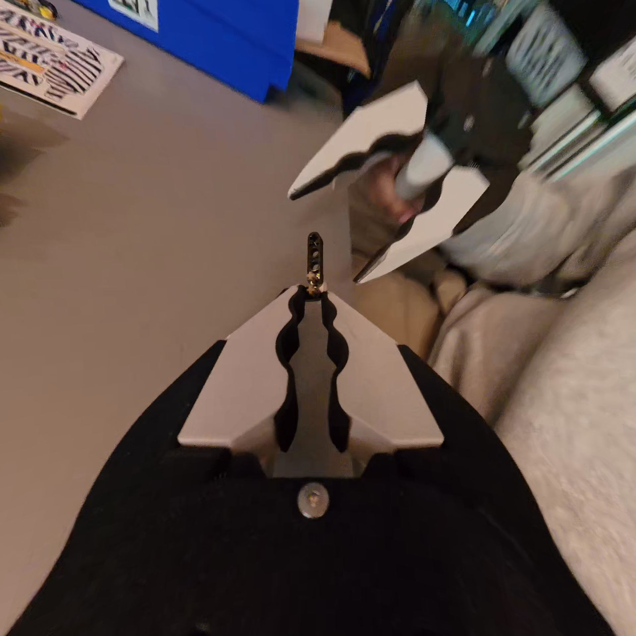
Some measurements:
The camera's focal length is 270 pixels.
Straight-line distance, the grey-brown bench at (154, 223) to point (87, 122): 10 centimetres.
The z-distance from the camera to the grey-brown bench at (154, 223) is 18 centimetres.
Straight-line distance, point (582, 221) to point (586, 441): 24 centimetres.
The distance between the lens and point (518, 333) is 25 centimetres.
